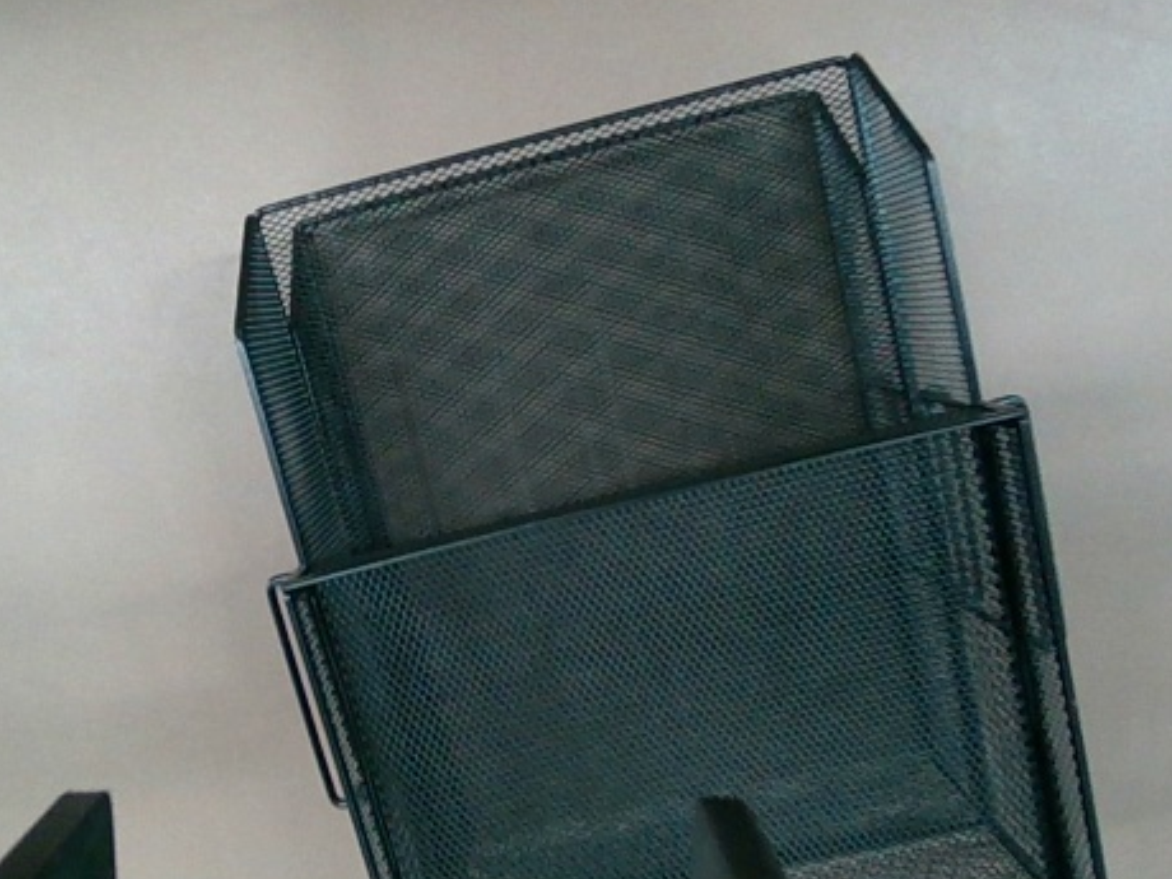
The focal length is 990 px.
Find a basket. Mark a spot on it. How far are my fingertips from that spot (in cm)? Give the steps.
Where the fingertips would meet: pixel (412, 821), depth ~ 16.4 cm
Basket: pixel (745, 597), depth ~ 47.0 cm
Ahead = object depth - fingertip depth = 47.0 - 16.4 = 30.6 cm
Right of the fingertips ~ 13.8 cm
Down from the fingertips ~ 0.5 cm
Straight-line distance = sqrt(ahead**2 + right**2 + down**2) = sqrt(30.6**2 + 13.8**2 + 0.5**2) = 33.6 cm
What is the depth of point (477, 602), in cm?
47.8
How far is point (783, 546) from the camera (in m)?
0.465
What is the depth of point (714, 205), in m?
0.448
